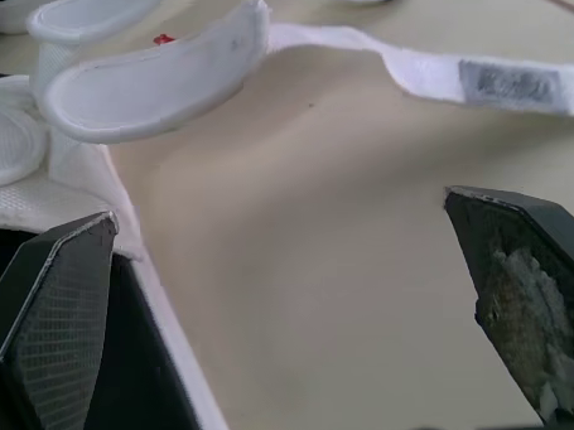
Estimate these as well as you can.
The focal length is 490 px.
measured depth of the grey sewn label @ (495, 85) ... 0.159 m
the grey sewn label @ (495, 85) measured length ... 0.031 m
